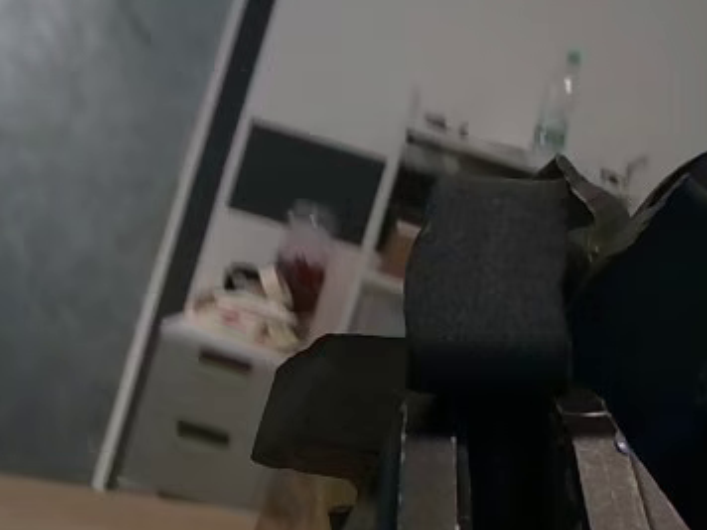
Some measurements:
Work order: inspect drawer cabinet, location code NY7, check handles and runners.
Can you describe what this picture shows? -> A blurry, tilted view of a room with a pale drawer cabinet, cluttered shelves and a bottle, partly blocked by dark gripper parts in the foreground.
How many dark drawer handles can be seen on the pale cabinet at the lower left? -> There are two dark drawer handles.
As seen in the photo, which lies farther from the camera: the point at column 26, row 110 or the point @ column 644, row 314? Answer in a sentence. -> That would be the point at column 26, row 110.
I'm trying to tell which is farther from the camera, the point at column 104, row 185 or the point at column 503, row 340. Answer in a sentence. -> The point at column 104, row 185 is deeper.
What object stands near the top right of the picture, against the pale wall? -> A clear plastic bottle
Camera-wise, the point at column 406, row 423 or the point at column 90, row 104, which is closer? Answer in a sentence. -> That would be the point at column 406, row 423.
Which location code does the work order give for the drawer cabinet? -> NY7
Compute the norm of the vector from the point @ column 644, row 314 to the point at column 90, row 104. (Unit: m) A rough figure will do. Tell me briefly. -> Approximately 1.6m.
